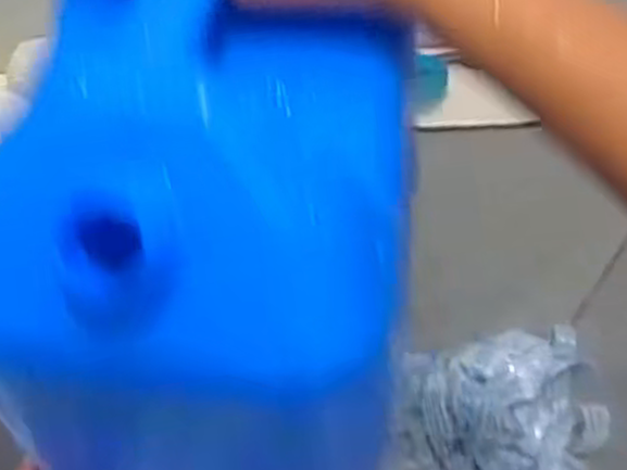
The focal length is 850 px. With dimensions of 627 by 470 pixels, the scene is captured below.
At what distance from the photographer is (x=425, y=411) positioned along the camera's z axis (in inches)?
39.91

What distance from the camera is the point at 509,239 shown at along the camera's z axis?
1.050 meters

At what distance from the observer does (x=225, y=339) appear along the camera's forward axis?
288 mm

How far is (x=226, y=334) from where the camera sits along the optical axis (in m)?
0.287

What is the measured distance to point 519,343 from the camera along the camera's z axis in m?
1.016

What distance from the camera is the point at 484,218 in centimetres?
106.0

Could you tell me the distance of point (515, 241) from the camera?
1.048m

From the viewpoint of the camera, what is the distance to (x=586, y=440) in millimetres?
994
